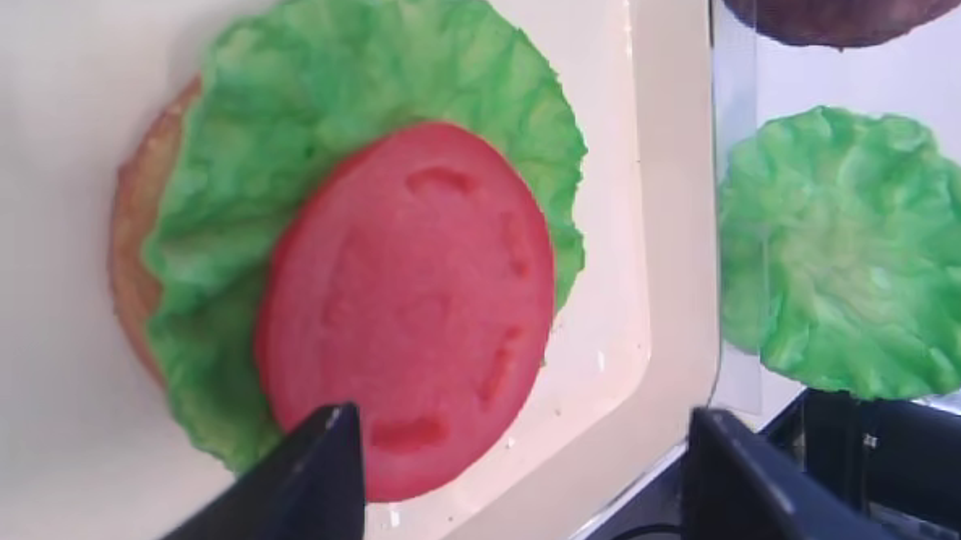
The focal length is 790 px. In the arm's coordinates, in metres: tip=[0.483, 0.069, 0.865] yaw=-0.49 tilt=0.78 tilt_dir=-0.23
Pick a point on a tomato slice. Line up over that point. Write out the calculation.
Tomato slice: at (407, 308)
Spot straight below the gripper: (337, 358)
Offset right in the picture ≈ 0.017 m
Offset up in the picture ≈ 0.007 m
Picture right, in the arm's axes = (cos(yaw), sin(yaw)) = (cos(-0.49), sin(-0.49)) = (0.882, -0.471)
Picture up, in the arm's axes = (-sin(yaw), cos(yaw)) = (0.471, 0.882)
Move = offset right × picture right + offset up × picture up = 0.017 × (0.882, -0.471) + 0.007 × (0.471, 0.882) = (0.018, -0.002) m
Target = tip + move = (0.483, 0.069) + (0.018, -0.002) = (0.501, 0.067) m
Distance to move = √(0.018² + (-0.002)²) = 0.018 m
Lined up already (within 0.02 m)? 0.018 < 0.02, so yes
